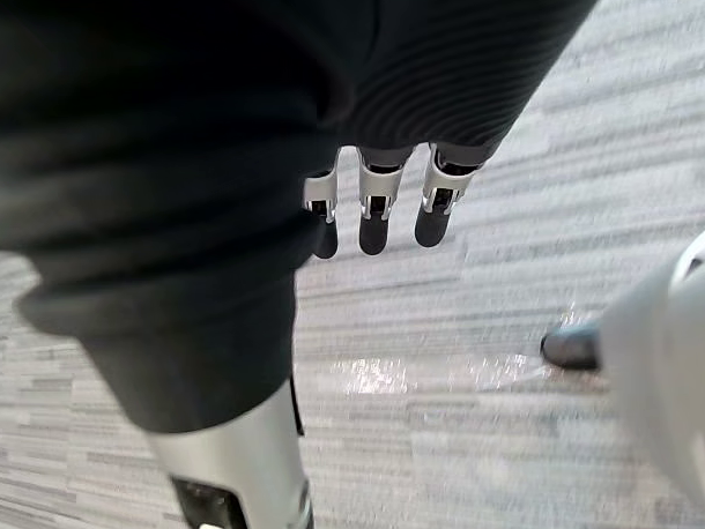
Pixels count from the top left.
If you measured straight from the spot at pixel 261,459 to the spot at pixel 56,327 with a ruler, what would you get? 4.3 cm
Please estimate how far the spot at pixel 309,388 lies from the spot at pixel 80,365. 76.2 cm
Depth-wise, how much farther is the spot at pixel 80,365 than the spot at pixel 377,139? 88.1 cm
what is distance of the spot at pixel 261,459 to the camera 6.7 cm
Please verify whether the lens is less than 4 cm from the spot at pixel 56,327. (Y/N) N
At what distance from the camera does the spot at pixel 402,141 appear? 9.1 cm
